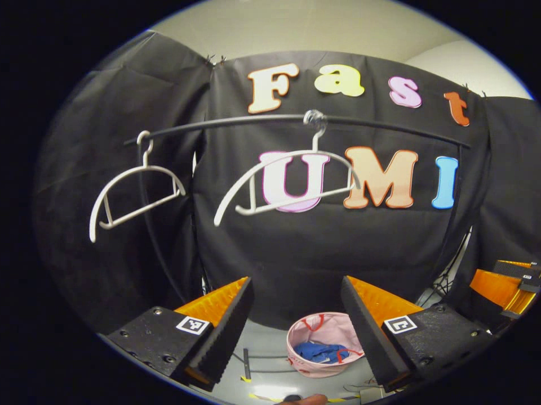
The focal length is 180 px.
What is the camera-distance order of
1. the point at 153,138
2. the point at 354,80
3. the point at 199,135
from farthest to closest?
the point at 199,135
the point at 354,80
the point at 153,138

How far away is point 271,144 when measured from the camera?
762 millimetres

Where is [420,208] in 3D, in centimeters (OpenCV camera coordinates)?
(66.8, 3.2, 60.3)

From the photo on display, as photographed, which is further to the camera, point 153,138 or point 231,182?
point 231,182

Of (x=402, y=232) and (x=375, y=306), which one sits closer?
(x=375, y=306)

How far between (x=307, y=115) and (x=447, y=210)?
2.812 feet

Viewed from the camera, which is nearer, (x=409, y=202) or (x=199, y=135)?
(x=409, y=202)

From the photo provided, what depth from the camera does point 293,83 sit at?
26.39 inches

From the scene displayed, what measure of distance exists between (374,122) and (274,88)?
0.64 metres

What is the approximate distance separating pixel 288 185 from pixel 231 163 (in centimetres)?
29.2

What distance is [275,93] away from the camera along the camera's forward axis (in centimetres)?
70.8

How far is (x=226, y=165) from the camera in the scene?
82.1cm

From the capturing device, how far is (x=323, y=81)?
24.46 inches

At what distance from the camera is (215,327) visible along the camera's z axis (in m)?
0.08

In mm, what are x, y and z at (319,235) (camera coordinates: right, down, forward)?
(212, 167, 751)

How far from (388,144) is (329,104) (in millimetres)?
325

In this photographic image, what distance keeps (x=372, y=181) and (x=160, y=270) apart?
997 mm

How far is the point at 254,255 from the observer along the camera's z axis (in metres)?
0.83

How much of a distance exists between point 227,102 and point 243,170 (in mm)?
433

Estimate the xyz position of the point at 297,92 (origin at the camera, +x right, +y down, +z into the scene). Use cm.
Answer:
(9.9, -57.4, 67.7)

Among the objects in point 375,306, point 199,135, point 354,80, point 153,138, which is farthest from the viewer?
point 199,135

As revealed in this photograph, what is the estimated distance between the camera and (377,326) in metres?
0.06

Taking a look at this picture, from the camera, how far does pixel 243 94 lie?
2.478 ft
